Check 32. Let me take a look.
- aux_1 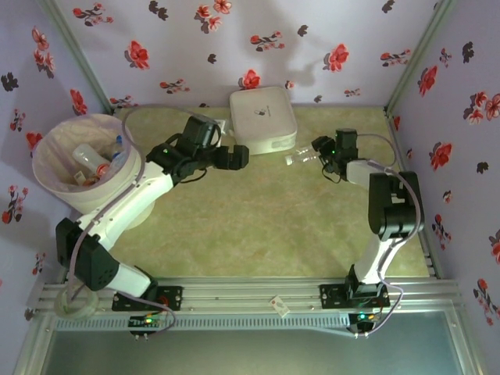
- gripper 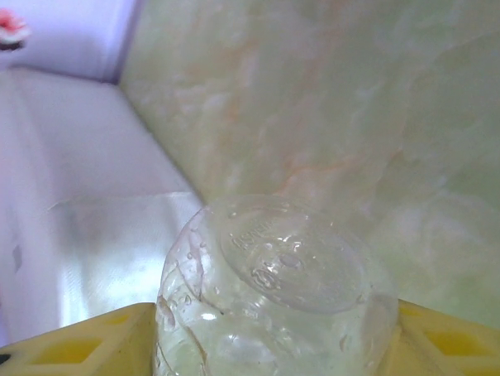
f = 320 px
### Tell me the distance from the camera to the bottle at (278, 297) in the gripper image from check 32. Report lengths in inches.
Depth: 3.1 inches.

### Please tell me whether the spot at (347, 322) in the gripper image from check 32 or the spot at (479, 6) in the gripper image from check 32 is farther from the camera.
I think the spot at (479, 6) in the gripper image from check 32.

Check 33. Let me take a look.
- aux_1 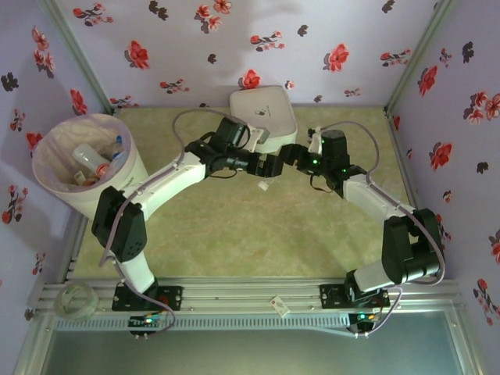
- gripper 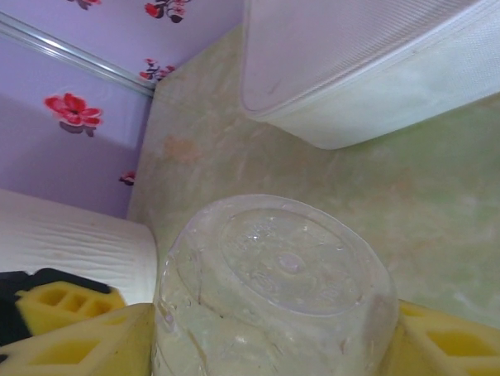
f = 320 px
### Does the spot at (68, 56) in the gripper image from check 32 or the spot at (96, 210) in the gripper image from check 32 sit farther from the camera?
The spot at (68, 56) in the gripper image from check 32 sits farther back.

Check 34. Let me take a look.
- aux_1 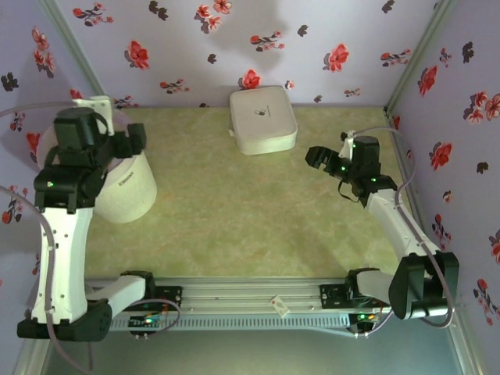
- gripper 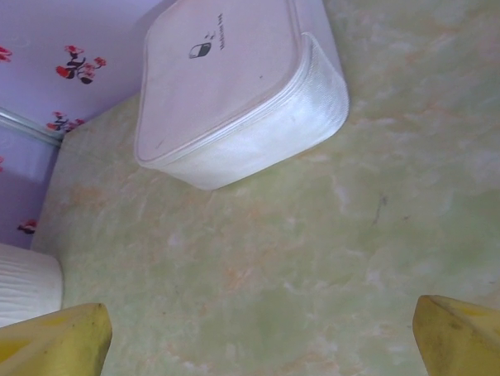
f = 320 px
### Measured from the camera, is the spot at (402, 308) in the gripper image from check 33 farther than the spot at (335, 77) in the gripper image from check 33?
no

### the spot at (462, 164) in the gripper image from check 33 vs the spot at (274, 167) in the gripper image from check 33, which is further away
I think the spot at (274, 167) in the gripper image from check 33.

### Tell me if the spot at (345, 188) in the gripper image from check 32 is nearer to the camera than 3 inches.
no

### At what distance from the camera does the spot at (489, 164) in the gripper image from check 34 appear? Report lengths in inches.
Depth: 9.2 inches.

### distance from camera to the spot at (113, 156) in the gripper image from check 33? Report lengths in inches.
The spot at (113, 156) in the gripper image from check 33 sits about 30.5 inches away.

